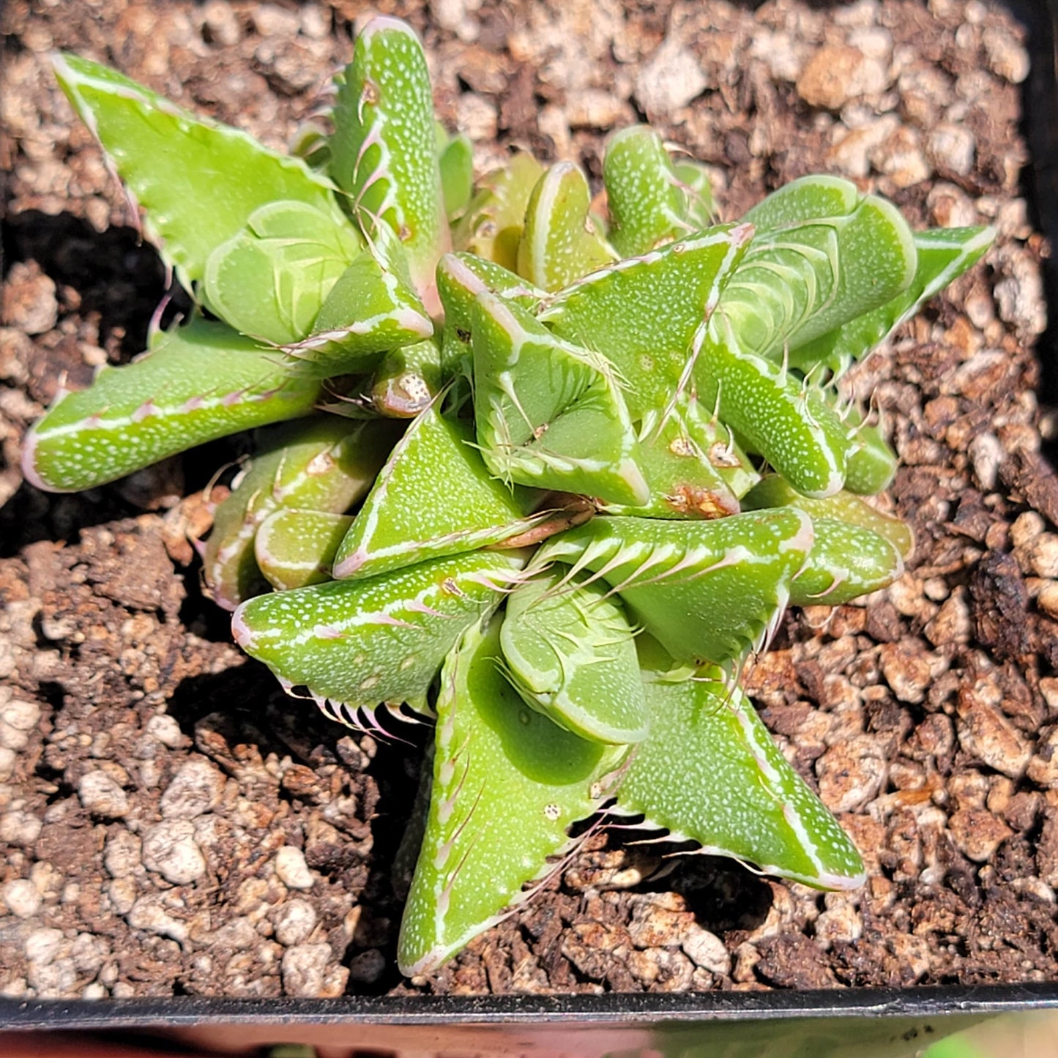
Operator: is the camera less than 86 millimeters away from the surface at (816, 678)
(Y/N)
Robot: N
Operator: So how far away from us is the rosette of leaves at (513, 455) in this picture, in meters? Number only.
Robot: 0.116
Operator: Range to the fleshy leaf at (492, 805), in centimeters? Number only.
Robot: 12.0
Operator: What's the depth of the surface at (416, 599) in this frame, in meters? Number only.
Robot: 0.117
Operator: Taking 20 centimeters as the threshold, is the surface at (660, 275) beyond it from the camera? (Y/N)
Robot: N
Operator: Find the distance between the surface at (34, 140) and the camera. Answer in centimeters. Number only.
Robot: 16.3
